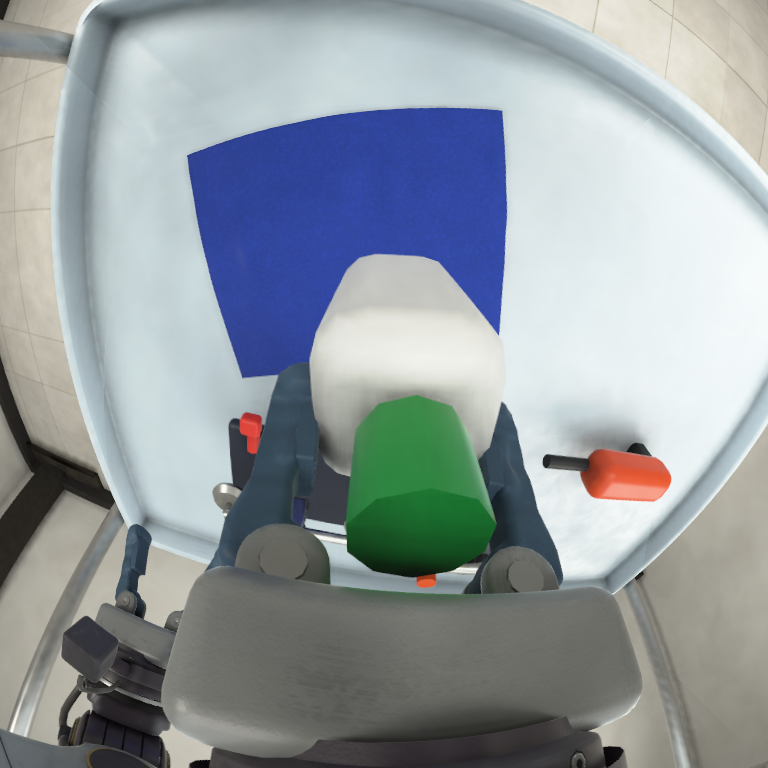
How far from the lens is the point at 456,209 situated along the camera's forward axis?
10.71 inches

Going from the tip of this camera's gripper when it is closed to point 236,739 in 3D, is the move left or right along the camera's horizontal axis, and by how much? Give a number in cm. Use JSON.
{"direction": "left", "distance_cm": 2.0}

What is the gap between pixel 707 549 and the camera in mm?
1483

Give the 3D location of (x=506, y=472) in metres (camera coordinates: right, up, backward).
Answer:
(0.034, -0.025, -0.093)

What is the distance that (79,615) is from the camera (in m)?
1.05

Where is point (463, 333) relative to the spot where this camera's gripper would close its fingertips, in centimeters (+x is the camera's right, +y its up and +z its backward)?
(1.5, 2.0, 3.9)

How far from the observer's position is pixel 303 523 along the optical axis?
297mm

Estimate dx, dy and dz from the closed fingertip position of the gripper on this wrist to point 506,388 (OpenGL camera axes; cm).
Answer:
(12.6, 0.4, -24.1)

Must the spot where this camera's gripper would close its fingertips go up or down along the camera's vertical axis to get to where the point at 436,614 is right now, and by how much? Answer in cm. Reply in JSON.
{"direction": "down", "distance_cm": 2.4}

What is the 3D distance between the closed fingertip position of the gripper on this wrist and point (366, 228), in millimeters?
214

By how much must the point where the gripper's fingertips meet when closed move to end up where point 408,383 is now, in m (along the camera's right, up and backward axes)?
(0.002, 0.008, 0.040)

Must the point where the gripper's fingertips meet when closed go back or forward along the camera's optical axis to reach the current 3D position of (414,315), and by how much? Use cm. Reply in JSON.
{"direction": "back", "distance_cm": 3.6}

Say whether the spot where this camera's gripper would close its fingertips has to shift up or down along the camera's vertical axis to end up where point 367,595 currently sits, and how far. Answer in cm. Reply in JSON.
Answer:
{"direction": "down", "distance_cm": 2.1}

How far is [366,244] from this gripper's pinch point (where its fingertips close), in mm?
211

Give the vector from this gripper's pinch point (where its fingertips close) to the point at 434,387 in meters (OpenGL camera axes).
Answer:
(0.008, 0.008, 0.040)

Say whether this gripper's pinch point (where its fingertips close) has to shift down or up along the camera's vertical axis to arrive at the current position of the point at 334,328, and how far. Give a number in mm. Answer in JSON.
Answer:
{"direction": "up", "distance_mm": 22}

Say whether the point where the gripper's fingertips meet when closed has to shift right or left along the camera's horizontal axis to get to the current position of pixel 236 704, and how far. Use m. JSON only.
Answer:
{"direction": "left", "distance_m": 0.021}

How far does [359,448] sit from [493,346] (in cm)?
4.1

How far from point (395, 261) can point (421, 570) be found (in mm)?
124

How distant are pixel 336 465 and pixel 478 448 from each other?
4.0 centimetres
